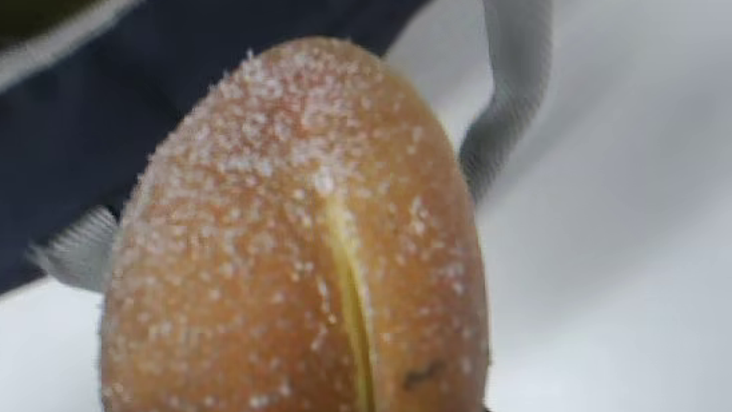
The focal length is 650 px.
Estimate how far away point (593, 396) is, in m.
0.291
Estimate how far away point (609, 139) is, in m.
0.287
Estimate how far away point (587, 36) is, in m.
0.288
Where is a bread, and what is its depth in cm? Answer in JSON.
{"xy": [297, 332], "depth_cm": 7.4}
